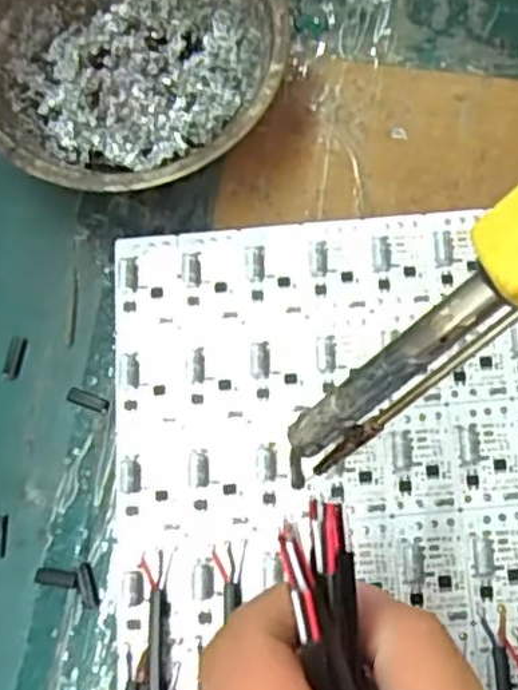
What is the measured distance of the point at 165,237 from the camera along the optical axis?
322 mm

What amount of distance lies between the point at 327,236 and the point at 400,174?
4.2cm

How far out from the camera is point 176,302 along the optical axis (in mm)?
315

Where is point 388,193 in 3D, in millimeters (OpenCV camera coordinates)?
(55, -64, 318)

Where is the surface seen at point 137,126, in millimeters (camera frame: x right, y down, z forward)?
(-49, -90, 323)

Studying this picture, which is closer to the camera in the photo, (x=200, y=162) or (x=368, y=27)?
(x=200, y=162)

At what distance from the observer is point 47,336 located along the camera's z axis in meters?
0.324

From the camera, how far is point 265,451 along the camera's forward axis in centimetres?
29.0

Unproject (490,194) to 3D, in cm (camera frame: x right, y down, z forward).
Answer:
(9.8, -6.4, 31.4)

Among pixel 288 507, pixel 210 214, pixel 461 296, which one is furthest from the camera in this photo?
pixel 210 214

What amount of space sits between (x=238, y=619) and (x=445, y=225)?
0.184 metres

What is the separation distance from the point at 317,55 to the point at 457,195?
92mm

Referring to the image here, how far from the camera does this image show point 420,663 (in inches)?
7.67

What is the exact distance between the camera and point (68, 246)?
0.333m

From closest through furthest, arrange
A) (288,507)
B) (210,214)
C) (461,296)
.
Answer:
1. (461,296)
2. (288,507)
3. (210,214)

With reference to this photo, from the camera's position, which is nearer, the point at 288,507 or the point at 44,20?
the point at 288,507

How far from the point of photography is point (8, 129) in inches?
12.41

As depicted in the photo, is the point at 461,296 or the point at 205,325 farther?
the point at 205,325

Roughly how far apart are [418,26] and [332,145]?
73 millimetres

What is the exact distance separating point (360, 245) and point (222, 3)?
126mm

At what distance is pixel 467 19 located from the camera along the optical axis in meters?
0.337

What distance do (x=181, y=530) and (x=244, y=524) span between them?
0.077ft

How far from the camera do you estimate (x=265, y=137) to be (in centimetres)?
33.2
